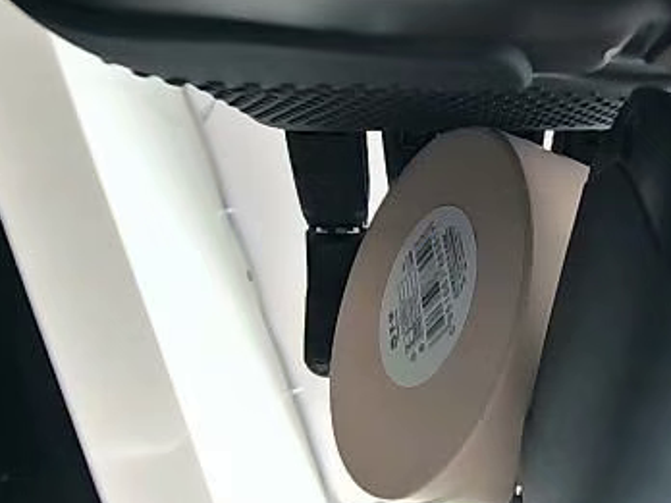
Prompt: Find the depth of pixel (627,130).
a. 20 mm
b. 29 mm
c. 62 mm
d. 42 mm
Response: c.

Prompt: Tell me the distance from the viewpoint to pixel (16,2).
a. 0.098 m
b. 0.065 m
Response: b.

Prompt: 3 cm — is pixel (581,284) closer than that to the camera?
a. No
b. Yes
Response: a.

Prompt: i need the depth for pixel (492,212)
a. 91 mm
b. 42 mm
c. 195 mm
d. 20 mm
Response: a.

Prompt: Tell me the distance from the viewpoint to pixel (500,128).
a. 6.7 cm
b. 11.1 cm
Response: b.

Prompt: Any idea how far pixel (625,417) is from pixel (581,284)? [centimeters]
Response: 1.7 cm.

